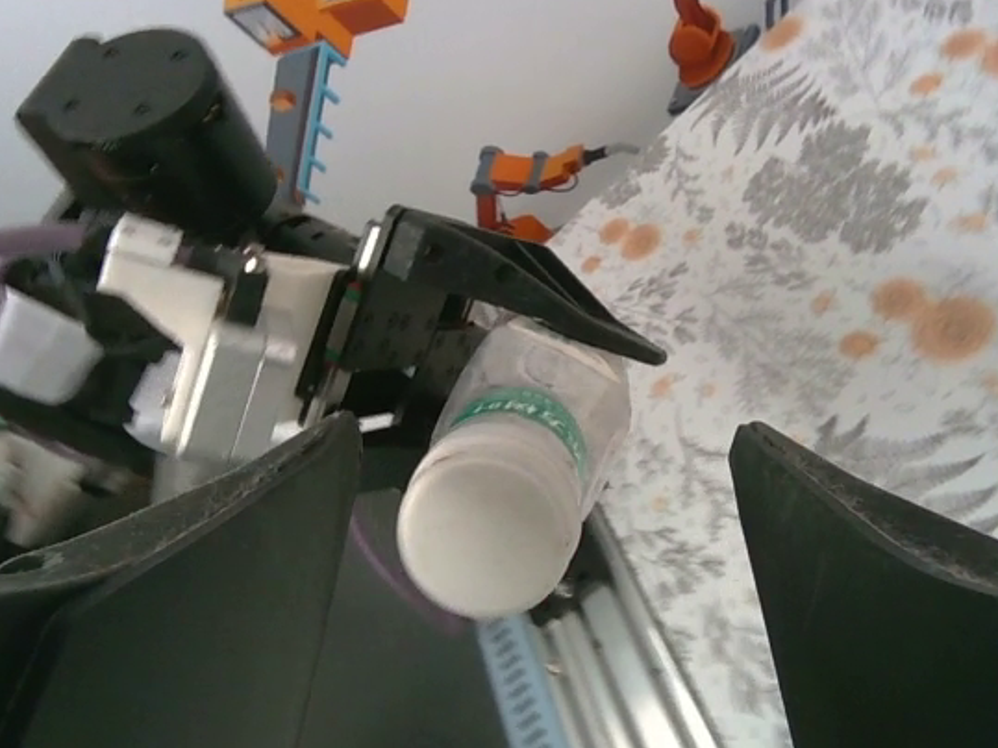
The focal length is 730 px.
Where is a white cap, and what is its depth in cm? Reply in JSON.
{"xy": [487, 528], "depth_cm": 16.0}
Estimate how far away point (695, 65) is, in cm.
76.5
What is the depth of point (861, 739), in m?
0.087
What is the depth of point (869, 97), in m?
0.571
